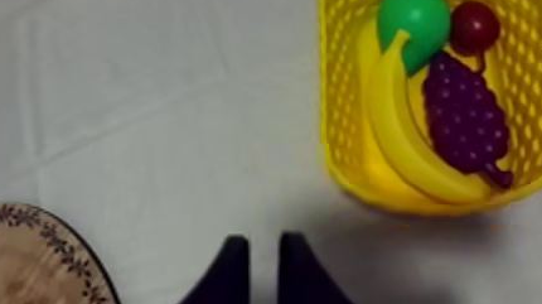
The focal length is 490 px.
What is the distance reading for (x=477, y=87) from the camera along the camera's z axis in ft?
1.210

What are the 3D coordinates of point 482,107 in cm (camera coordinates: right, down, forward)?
(16.7, -3.5, 36.3)

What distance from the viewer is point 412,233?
1.275ft

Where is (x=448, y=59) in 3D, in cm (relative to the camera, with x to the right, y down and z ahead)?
(14.8, -7.7, 38.7)

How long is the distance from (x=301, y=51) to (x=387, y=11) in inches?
3.68

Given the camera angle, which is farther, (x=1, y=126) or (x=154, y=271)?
(x=1, y=126)

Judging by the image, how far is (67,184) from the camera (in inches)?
18.27

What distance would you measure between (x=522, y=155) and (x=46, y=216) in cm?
43.9

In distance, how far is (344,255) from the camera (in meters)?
0.395

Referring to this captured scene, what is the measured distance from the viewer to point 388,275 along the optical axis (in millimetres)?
383

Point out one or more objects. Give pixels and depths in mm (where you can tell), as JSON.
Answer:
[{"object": "yellow basket", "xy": [343, 54]}, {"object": "banana", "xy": [401, 121], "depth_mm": 381}, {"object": "small red fruit", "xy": [474, 27], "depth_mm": 386}, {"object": "green pear", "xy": [415, 19], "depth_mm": 382}]

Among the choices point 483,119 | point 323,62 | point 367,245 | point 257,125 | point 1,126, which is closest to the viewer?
point 323,62

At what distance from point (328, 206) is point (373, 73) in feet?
0.386

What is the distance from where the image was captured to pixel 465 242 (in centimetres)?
37.8

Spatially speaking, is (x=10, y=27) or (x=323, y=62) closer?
(x=323, y=62)

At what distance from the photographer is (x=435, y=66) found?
1.288ft

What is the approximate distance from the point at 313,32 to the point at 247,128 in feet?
0.362

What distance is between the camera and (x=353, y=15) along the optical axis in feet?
1.359
